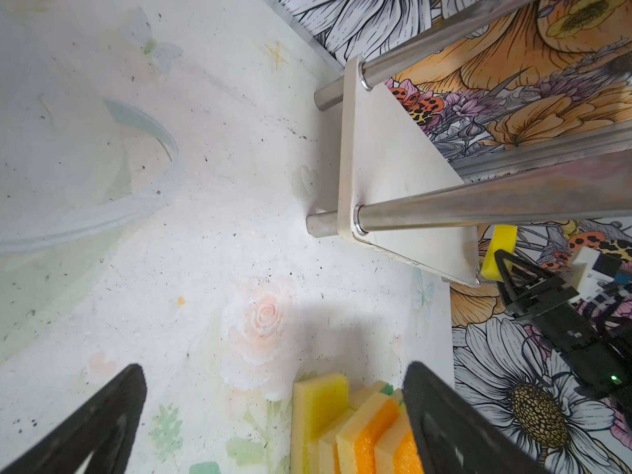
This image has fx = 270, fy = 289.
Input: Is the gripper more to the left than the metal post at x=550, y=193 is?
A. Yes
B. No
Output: A.
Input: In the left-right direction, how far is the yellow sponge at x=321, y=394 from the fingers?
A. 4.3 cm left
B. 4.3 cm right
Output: B.
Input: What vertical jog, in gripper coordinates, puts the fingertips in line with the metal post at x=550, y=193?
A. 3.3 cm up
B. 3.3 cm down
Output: A.
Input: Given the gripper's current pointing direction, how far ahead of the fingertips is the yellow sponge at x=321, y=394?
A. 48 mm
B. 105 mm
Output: B.
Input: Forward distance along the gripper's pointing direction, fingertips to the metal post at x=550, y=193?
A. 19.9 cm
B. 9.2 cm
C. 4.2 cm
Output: B.
